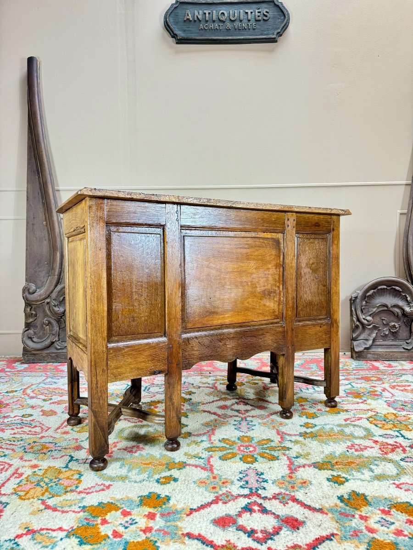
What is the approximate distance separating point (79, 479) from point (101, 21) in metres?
4.00

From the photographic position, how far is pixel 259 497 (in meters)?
1.40

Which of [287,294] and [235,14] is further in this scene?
[235,14]

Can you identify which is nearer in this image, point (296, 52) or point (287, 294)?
point (287, 294)

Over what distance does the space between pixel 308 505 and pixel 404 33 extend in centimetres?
423

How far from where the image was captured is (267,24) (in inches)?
145

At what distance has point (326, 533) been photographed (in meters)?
1.20

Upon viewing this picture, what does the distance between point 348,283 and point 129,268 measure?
2797mm

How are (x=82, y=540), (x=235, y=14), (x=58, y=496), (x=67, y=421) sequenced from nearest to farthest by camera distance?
(x=82, y=540), (x=58, y=496), (x=67, y=421), (x=235, y=14)

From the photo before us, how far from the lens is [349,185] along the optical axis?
3766 millimetres

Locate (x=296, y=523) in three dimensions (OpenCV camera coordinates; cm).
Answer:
(30, 83, 125)

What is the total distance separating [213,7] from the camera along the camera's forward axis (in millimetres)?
3646

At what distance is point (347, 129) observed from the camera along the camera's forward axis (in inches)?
147

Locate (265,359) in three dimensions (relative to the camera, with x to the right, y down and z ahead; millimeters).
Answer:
(569, 824, 3654)

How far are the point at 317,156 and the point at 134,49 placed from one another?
6.87 ft

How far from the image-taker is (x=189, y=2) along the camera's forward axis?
143 inches

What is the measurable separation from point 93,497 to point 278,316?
1.26m

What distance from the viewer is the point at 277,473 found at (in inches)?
61.9

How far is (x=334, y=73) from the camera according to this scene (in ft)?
12.2

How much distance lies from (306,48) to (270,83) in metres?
0.48

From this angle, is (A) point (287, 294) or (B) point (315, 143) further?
(B) point (315, 143)

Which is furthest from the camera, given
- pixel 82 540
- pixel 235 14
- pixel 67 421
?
pixel 235 14

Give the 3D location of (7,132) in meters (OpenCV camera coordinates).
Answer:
(-1.99, -1.43, 3.76)
